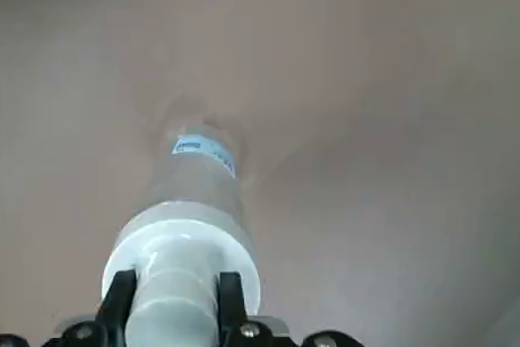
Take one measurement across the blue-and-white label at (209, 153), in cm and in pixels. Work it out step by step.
True span ~ 4.1 cm
Edges: (178, 141), (233, 162)
Span in pixels = sqrt((233 - 178)**2 + (162 - 141)**2) = 59 px
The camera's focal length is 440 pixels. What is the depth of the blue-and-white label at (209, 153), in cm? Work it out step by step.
Depth = focal length * true span / span in pixels = 440 * 4.1 / 59 = 30.6 cm
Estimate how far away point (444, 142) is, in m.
0.41
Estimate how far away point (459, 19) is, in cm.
39.3
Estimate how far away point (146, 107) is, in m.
0.38
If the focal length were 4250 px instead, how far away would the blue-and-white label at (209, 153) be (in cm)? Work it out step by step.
Depth = focal length * true span / span in pixels = 4250 * 4.1 / 59 = 295.3 cm
